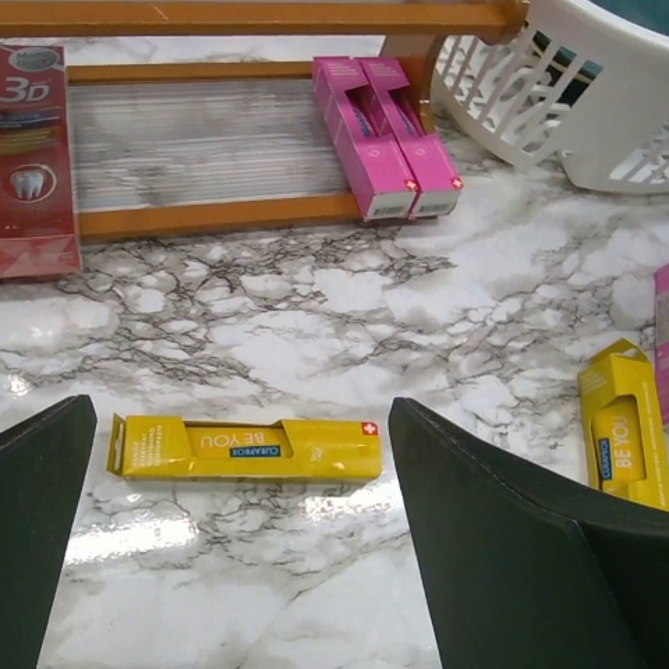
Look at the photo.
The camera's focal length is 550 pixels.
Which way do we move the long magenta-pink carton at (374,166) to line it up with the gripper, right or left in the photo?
left
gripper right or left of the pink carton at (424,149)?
left
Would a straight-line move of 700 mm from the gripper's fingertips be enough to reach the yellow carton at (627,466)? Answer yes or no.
yes
